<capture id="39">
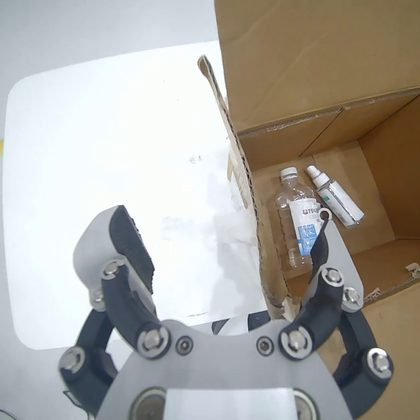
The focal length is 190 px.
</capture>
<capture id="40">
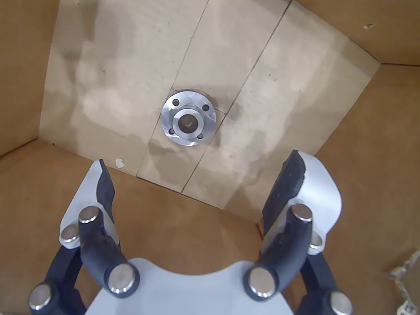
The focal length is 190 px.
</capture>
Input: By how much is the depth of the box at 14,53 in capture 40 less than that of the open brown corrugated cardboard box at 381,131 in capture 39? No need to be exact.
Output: 215 mm
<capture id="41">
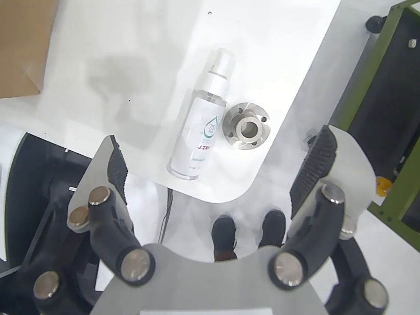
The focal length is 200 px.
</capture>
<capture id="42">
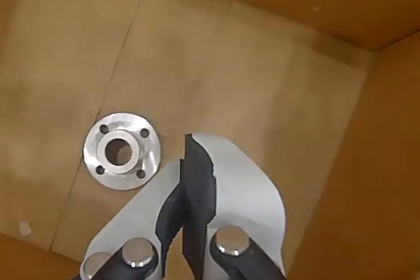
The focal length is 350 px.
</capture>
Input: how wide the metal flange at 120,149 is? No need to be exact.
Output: about 55 mm
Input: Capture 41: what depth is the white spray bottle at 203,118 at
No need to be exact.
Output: about 212 mm
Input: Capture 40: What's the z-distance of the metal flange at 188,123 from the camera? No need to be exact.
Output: about 179 mm
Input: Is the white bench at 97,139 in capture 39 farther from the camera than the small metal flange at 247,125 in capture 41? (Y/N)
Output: Y
